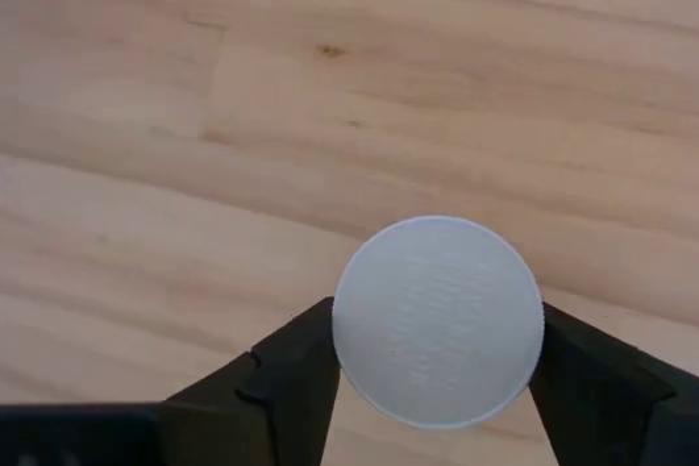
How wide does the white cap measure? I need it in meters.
About 0.044 metres across.
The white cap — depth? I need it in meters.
It's about 0.090 metres away.
